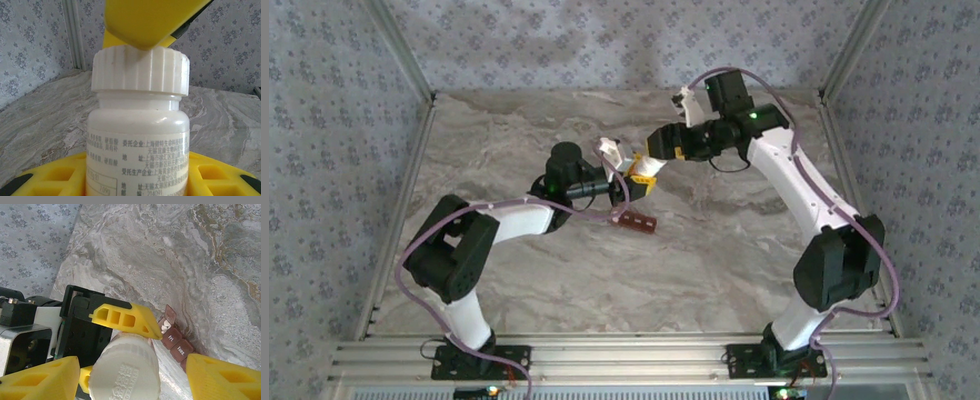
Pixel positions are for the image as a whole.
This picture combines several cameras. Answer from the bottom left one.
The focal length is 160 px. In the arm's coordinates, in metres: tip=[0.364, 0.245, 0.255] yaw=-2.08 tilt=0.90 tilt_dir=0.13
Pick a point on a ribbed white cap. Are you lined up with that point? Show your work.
Ribbed white cap: at (124, 371)
Where the gripper would land, going straight down: (132, 362)
Error right in the image ≈ -0.001 m
Error up in the image ≈ -0.004 m
Image right, in the arm's axes = (cos(yaw), sin(yaw)) = (cos(-2.08), sin(-2.08)) = (-0.487, -0.873)
Image up, in the arm's axes = (-sin(yaw), cos(yaw)) = (0.873, -0.487)
Move = error right · image right + error up · image up = -0.001 · (-0.487, -0.873) + (-0.004) · (0.873, -0.487) = (-0.003, 0.003) m
Target = tip + move = (0.364, 0.245) + (-0.003, 0.003) = (0.361, 0.248) m
Length of the move = √((-0.003)² + 0.003²) = 0.004 m
Lined up (within 0.02 m)? 0.004 < 0.02, so yes
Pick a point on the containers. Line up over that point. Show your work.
Containers: at (176, 341)
Where the gripper would land, going straight down: (132, 362)
Error right in the image ≈ -0.057 m (measured in the arm's xy plane; from this camera angle, the point appears right of the landing spot)
Error up in the image ≈ 0.010 m
Image right, in the arm's axes = (cos(yaw), sin(yaw)) = (cos(-2.08), sin(-2.08)) = (-0.487, -0.873)
Image up, in the arm's axes = (-sin(yaw), cos(yaw)) = (0.873, -0.487)
Move = error right · image right + error up · image up = -0.057 · (-0.487, -0.873) + 0.010 · (0.873, -0.487) = (0.036, 0.045) m
Target = tip + move = (0.364, 0.245) + (0.036, 0.045) = (0.400, 0.290) m
Length of the move = √(0.036² + 0.045²) = 0.058 m
Lined up before the move (within 0.02 m)? 0.058 ≥ 0.02, so no
